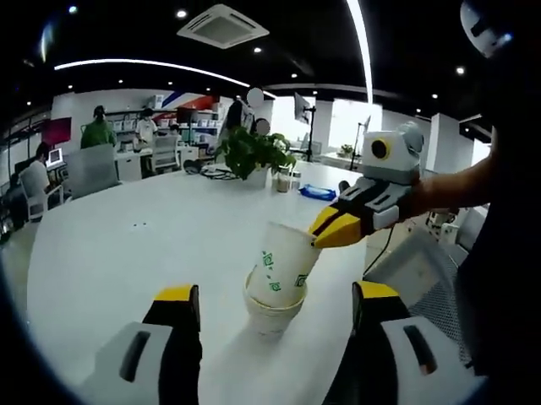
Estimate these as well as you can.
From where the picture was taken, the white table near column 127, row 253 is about 31.2 centimeters away.
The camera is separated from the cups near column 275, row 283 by 16.4 centimeters.
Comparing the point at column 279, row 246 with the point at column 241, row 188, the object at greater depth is the point at column 241, row 188.
